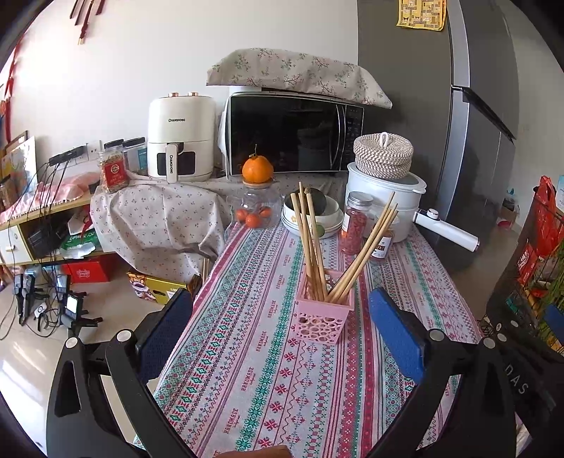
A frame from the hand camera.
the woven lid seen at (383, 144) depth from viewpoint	19.7 in
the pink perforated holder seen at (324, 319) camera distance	10.8 in
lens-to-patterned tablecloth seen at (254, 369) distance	10.4 in
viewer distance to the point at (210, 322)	13.0 in
